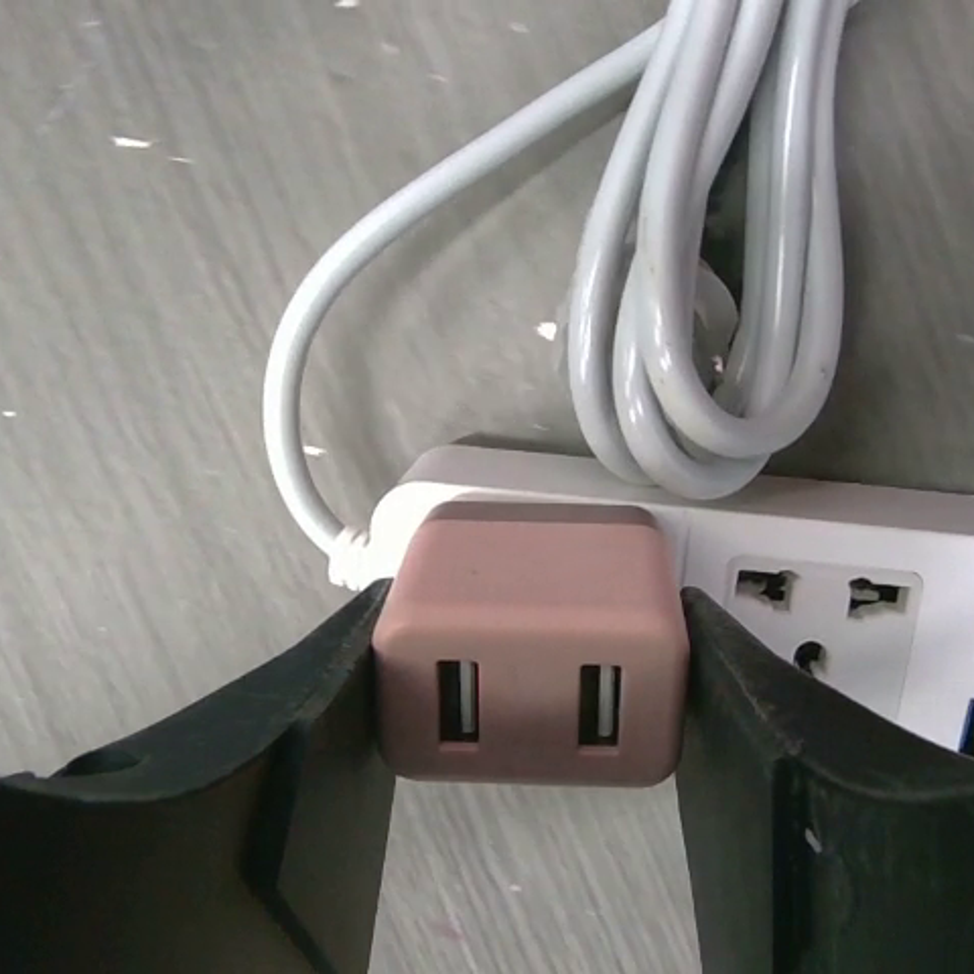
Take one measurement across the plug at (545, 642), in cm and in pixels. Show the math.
Real size ≈ 4.1 cm
Endpoints: (372, 637), (686, 647)
Size in pixels = √((686 - 372)² + (647 - 637)²) = 314 px
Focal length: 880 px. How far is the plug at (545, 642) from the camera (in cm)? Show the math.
Depth = focal length × real size / size in pixels = 880 × 4.1 / 314 = 11.5 cm
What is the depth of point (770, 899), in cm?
7.7
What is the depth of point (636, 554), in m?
0.130
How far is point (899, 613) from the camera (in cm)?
15.4
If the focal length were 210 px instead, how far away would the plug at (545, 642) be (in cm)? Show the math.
Depth = focal length × real size / size in pixels = 210 × 4.1 / 314 = 2.7 cm
